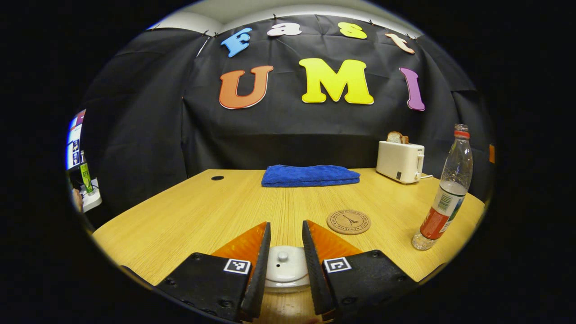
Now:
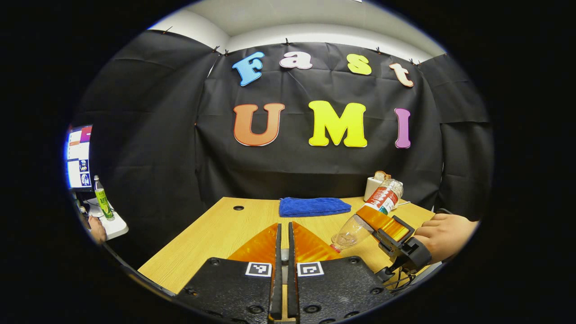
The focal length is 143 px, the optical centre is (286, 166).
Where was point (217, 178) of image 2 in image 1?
[203, 150]
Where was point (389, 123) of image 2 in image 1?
[396, 82]
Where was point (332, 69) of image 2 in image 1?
[324, 33]
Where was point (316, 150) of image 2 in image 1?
[311, 108]
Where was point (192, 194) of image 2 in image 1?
[178, 170]
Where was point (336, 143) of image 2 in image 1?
[336, 99]
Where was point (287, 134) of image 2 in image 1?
[277, 93]
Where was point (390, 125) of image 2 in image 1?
[398, 84]
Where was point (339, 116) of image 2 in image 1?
[336, 71]
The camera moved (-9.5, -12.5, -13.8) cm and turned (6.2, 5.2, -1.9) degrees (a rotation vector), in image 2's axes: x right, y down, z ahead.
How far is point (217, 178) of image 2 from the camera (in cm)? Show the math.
Match in image 1: (203, 150)
Lens distortion: too large to triangulate
Estimated depth: about 79.5 cm
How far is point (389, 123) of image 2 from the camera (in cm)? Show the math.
Match in image 1: (396, 82)
Lens distortion: too large to triangulate
Estimated depth: about 68.0 cm
